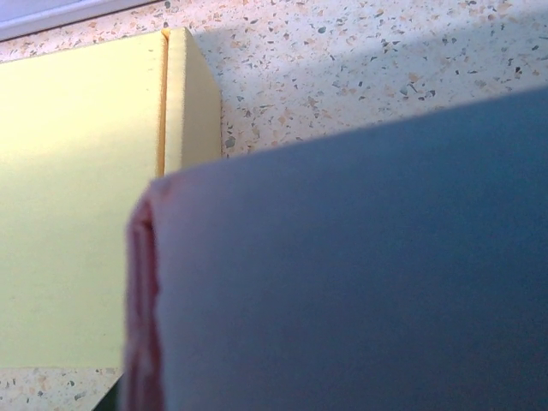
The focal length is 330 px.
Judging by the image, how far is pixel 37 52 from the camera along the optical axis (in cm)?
17.5

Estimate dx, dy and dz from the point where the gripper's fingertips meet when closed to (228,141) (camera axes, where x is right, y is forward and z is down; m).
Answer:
(-0.020, 0.047, -0.061)

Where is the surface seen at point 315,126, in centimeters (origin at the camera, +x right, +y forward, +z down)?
(1.7, 13.4, -3.2)

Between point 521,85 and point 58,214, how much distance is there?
0.163 meters

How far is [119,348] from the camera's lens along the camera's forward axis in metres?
0.086

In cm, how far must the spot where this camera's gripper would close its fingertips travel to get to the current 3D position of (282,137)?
7.5

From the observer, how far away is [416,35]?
0.133 meters

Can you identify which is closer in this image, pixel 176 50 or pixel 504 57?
pixel 176 50

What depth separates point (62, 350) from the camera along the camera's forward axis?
0.292ft

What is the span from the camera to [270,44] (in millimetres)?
146

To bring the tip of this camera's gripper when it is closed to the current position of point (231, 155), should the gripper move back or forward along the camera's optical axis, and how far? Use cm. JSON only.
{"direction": "forward", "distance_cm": 4.5}

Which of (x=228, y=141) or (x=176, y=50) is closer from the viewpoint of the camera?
(x=176, y=50)

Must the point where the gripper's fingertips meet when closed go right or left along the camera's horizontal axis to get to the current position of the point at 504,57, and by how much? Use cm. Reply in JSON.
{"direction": "right", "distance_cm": 8.6}

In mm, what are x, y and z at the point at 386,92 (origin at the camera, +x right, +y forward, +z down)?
(44, 131, -45)

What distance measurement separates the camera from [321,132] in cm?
13.3

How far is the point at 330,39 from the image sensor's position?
141 millimetres

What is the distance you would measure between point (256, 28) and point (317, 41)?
0.029 m

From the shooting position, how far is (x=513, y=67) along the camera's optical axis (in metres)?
0.123

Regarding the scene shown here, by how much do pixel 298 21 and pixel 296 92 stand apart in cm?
3.5

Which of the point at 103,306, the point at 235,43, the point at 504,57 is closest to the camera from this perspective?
the point at 103,306

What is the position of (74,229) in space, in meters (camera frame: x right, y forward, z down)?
(-0.058, 0.096, 0.007)

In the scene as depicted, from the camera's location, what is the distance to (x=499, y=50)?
0.125m

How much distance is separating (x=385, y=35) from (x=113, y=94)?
10.8 centimetres

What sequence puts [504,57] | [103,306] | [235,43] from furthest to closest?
[235,43] → [504,57] → [103,306]

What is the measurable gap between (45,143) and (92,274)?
4.7 cm

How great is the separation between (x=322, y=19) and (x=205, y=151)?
0.268 ft

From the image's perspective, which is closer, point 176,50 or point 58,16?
point 176,50
